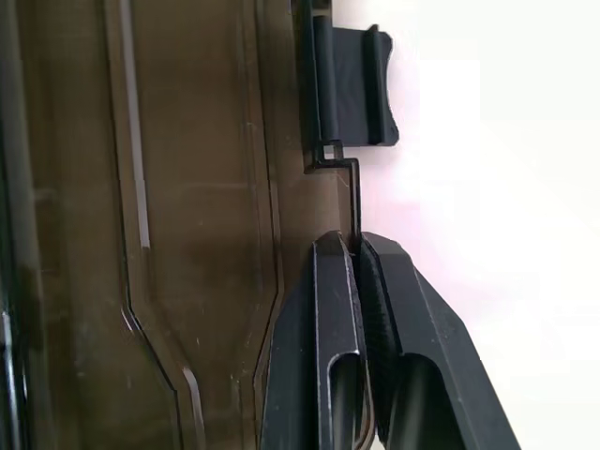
range to the black latch near (355, 84) (centimetres) ... 10.8
direct distance point (63, 377)–the black latch near (355, 84) (centimetres) ... 11.1
point (370, 93) distance from lens (centimetres) ... 10.9
depth of point (172, 223) (centimetres) ... 10.1
sensor-to-point (67, 181) distance (centimetres) ... 9.3
distance from camera to point (112, 38) (centimetres) ... 9.6
true distance point (172, 223) to point (217, 418) (centimetres) ... 5.4
